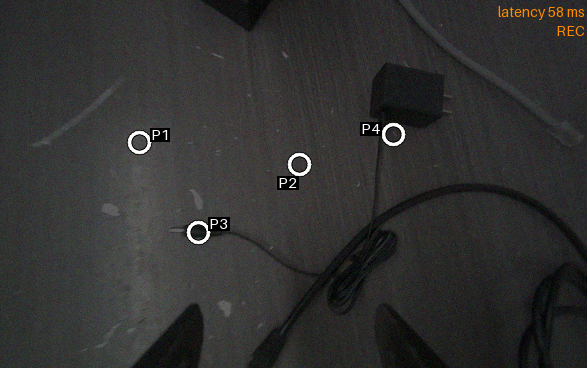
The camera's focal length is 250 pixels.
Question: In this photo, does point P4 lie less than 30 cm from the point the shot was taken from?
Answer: Yes.

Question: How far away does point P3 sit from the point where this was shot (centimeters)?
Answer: 18 cm.

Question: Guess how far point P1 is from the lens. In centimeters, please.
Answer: 19 cm.

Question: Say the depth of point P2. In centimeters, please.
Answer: 20 cm.

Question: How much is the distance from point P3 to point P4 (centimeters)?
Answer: 17 cm.

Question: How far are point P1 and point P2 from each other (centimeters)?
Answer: 12 cm.

